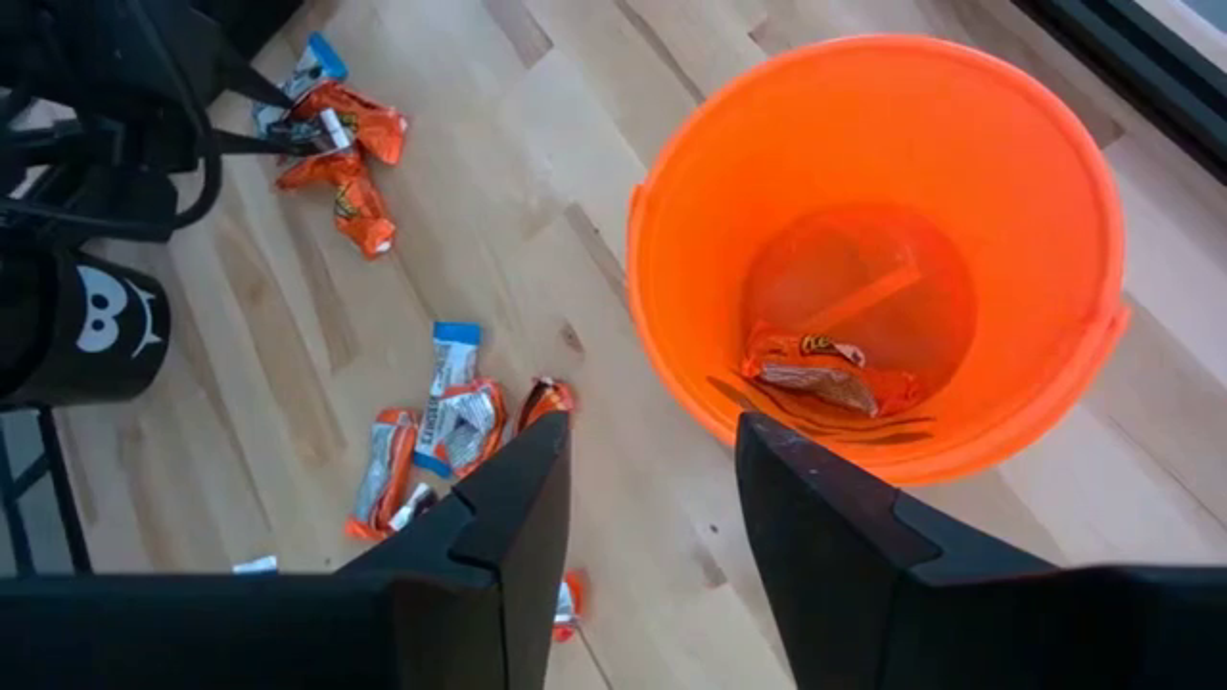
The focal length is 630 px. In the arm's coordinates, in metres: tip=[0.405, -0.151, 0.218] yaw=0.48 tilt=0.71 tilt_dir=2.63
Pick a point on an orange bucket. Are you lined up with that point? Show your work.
Orange bucket: pixel (875, 204)
Going straight down, the gripper lands at: (820, 468)
Error right in the image ~ 0.035 m
Error up in the image ~ 0.122 m
Image right, in the arm's axes = (cos(yaw), sin(yaw)) = (cos(0.48), sin(0.48)) = (0.887, 0.462)
Image up, in the arm's axes = (-sin(yaw), cos(yaw)) = (-0.462, 0.887)
Move = error right * image right + error up * image up = 0.035 * (0.887, 0.462) + 0.122 * (-0.462, 0.887) = (-0.025, 0.124) m
Goal = tip + move = (0.405, -0.151) + (-0.025, 0.124) = (0.380, -0.027) m
Distance to move = sqrt((-0.025)**2 + 0.124**2) = 0.126 m
Lined up (within 0.02 m)? 0.126 >= 0.02, so no
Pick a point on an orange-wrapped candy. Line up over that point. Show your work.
Orange-wrapped candy: pixel (798, 363)
Going straight down, the gripper lands at: (820, 468)
Error right in the image ~ -0.004 m
Error up in the image ~ 0.047 m
Image right, in the arm's axes = (cos(yaw), sin(yaw)) = (cos(0.48), sin(0.48)) = (0.887, 0.462)
Image up, in the arm's axes = (-sin(yaw), cos(yaw)) = (-0.462, 0.887)
Move = error right * image right + error up * image up = -0.004 * (0.887, 0.462) + 0.047 * (-0.462, 0.887) = (-0.025, 0.040) m
Goal = tip + move = (0.405, -0.151) + (-0.025, 0.040) = (0.380, -0.111) m
Distance to move = sqrt((-0.025)**2 + 0.040**2) = 0.047 m
Lined up before moving (within 0.02 m)? 0.047 >= 0.02, so no
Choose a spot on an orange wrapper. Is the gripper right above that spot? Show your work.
Orange wrapper: pixel (338, 169)
Going straight down, the gripper lands at: (820, 468)
Error right in the image ~ -0.297 m
Error up in the image ~ 0.201 m
Image right, in the arm's axes = (cos(yaw), sin(yaw)) = (cos(0.48), sin(0.48)) = (0.887, 0.462)
Image up, in the arm's axes = (-sin(yaw), cos(yaw)) = (-0.462, 0.887)
Move = error right * image right + error up * image up = -0.297 * (0.887, 0.462) + 0.201 * (-0.462, 0.887) = (-0.356, 0.041) m
Goal = tip + move = (0.405, -0.151) + (-0.356, 0.041) = (0.049, -0.110) m
Distance to move = sqrt((-0.356)**2 + 0.041**2) = 0.358 m
Lined up (within 0.02 m)? 0.358 >= 0.02, so no
